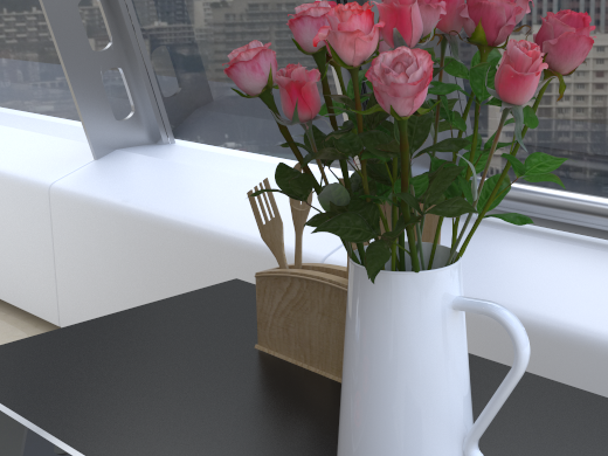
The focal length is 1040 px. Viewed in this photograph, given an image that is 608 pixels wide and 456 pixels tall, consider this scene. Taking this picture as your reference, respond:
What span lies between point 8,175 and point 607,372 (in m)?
2.80

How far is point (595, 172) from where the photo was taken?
2745 mm

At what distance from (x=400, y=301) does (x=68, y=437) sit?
543 mm

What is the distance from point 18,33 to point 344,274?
145 inches

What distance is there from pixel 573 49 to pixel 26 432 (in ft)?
2.80

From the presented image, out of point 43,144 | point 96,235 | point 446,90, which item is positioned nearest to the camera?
point 446,90

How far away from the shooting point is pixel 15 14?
15.6 ft

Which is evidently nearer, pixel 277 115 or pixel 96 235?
pixel 277 115

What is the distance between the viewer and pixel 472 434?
1.10 m

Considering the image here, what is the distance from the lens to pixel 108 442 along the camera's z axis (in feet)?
4.42

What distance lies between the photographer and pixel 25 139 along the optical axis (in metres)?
4.61

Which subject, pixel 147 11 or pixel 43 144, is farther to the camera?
pixel 43 144

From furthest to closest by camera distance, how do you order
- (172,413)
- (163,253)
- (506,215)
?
(163,253), (172,413), (506,215)

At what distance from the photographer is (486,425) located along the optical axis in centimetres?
109

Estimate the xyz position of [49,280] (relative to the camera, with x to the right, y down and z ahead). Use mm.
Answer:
(-1011, 205, 4159)

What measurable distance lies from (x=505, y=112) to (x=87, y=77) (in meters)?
3.27

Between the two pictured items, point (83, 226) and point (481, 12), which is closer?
point (481, 12)

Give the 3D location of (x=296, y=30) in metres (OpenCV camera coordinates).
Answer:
(-0.01, -0.21, 1.09)

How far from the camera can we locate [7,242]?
14.4 ft

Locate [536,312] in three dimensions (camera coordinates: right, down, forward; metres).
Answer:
(0.54, 0.20, 2.42)

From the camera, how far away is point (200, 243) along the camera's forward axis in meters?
3.34

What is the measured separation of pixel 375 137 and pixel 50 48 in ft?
12.9

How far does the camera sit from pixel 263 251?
3.10 m
